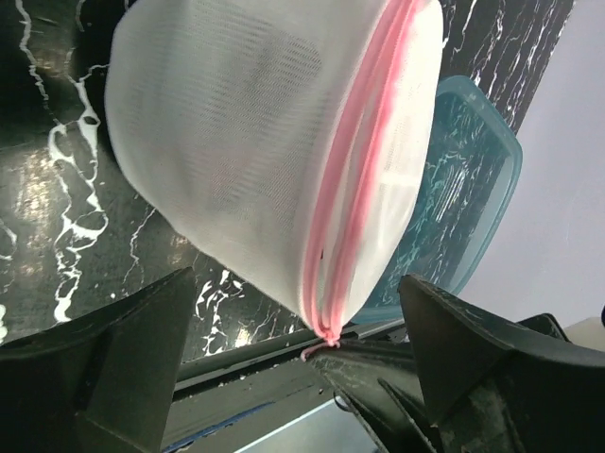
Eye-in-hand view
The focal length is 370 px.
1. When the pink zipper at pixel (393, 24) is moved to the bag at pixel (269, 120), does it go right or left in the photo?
Left
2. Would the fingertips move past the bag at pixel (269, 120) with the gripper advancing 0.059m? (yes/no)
Yes
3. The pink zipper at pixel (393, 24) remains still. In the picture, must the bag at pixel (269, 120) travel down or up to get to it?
Up
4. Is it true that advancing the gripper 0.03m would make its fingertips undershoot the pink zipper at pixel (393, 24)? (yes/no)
Yes
